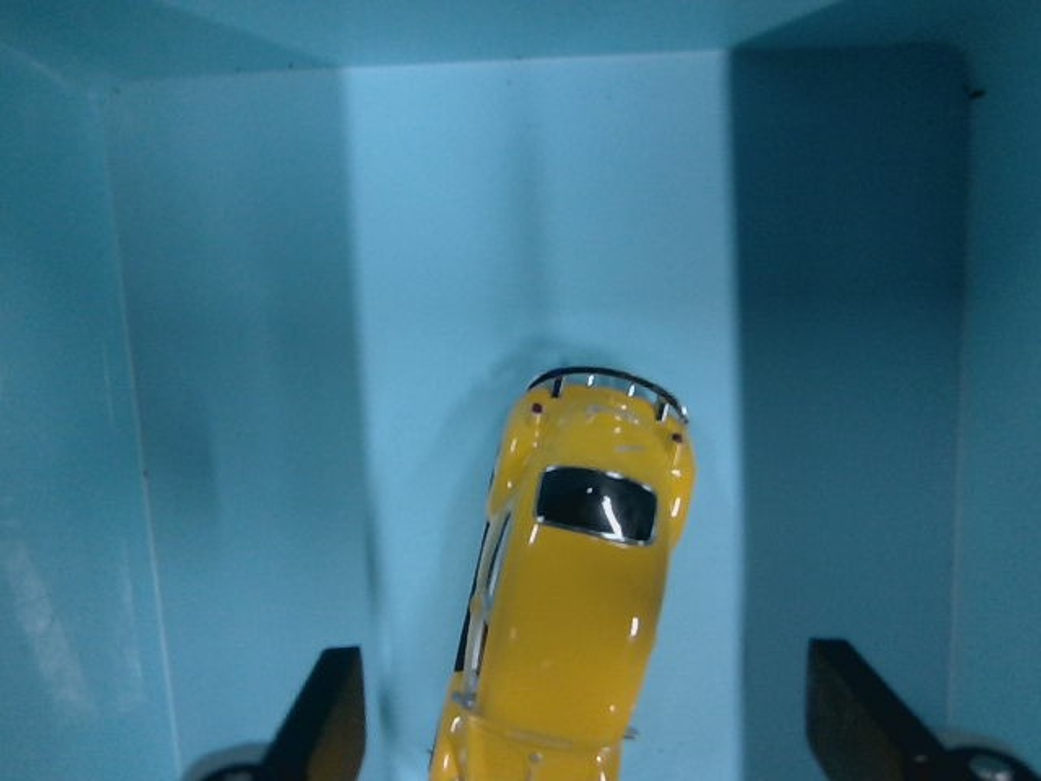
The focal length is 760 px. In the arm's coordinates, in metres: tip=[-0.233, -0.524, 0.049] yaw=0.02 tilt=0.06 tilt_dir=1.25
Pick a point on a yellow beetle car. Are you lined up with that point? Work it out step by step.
Yellow beetle car: pixel (594, 471)
Going straight down, the gripper lands at: (577, 652)
Offset right in the picture ≈ 0.005 m
Offset up in the picture ≈ 0.040 m
Picture right, in the arm's axes = (cos(yaw), sin(yaw)) = (cos(0.02), sin(0.02)) = (1.000, 0.020)
Picture up, in the arm's axes = (-sin(yaw), cos(yaw)) = (-0.020, 1.000)
Move = offset right * picture right + offset up * picture up = 0.005 * (1.000, 0.020) + 0.040 * (-0.020, 1.000) = (0.004, 0.040) m
New position = tip + move = (-0.233, -0.524) + (0.004, 0.040) = (-0.229, -0.484) m
Length of the move = sqrt(0.004^2 + 0.040^2) = 0.040 m
Lined up (within 0.02 m)? 0.040 >= 0.02, so no
